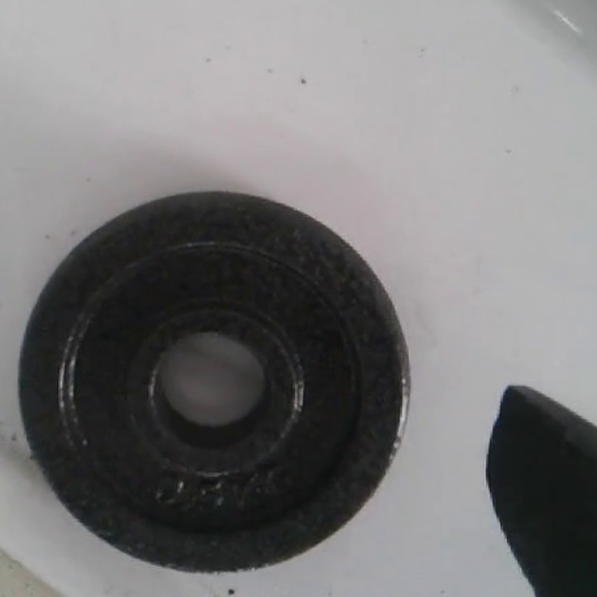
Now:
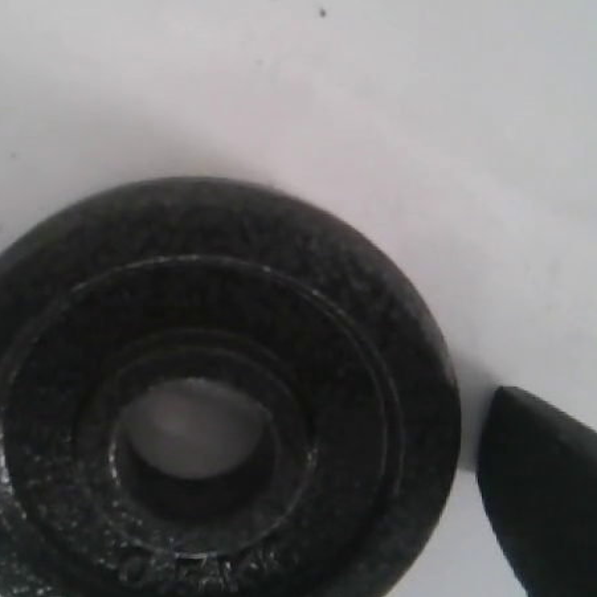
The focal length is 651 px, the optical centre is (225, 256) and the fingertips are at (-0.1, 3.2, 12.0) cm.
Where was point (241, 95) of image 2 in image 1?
[248, 137]
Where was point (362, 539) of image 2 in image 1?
[337, 463]
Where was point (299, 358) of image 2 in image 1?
[288, 320]
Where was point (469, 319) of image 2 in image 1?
[415, 299]
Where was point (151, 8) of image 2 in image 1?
[186, 79]
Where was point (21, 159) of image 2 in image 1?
[92, 182]
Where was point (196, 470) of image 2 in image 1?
[213, 419]
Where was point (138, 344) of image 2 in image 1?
[172, 308]
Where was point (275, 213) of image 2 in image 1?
[269, 212]
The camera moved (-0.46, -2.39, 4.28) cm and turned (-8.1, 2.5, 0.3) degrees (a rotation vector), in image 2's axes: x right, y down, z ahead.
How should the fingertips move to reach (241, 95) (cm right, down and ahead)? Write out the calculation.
Match in image 1: (248, 137)
Lens distortion: small
Without the rotation = (248, 137) rotated by (8.1, -2.5, -0.3) degrees = (219, 39)
Parallax in y = 39 - 95 = -56 px
Pixels from centre = 39 - 256 = -217 px
Depth = (focal length * move down - pixels from centre * move ahead) / parallax = (651 * (-2.39) - (-217) * 4.28) / (-56) = (-1555.89 - (-928.76)) / (-56) = -627.13 / (-56) = 11.2 cm
Right of the camera = (x - centre x) * depth / focal length = (241 - 225) * 11.2 / 651 = 0.3 cm
Down from the camera = (y - centre y) * depth / focal length = (95 - 256) * 11.2 / 651 = -2.8 cm
Offset = (right, down, depth) - fingertips = (0.3, -2.8, 11.2) - (-0.1, 3.2, 12.0) = (0.4, -6.0, -0.8) cm
Between the fingers? no
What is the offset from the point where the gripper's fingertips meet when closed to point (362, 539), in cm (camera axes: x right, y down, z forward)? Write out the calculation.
Match in image 1: (337, 463)
Lens distortion: small
Without the rotation = (337, 463) rotated by (8.1, -2.5, -0.3) degrees = (305, 364)
Parallax in y = 364 - 539 = -175 px
Pixels from centre = 364 - 256 = 108 px
Depth = (focal length * move down - pixels from centre * move ahead) / parallax = (651 * (-2.39) - 108 * 4.28) / (-175) = (-1555.89 - 462.24) / (-175) = -2018.13 / (-175) = 11.5 cm
Right of the camera = (x - centre x) * depth / focal length = (362 - 225) * 11.5 / 651 = 2.4 cm
Down from the camera = (y - centre y) * depth / focal length = (539 - 256) * 11.5 / 651 = 5.0 cm
Offset = (right, down, depth) - fingertips = (2.4, 5.0, 11.5) - (-0.1, 3.2, 12.0) = (2.5, 1.8, -0.5) cm
Between the fingers? maybe
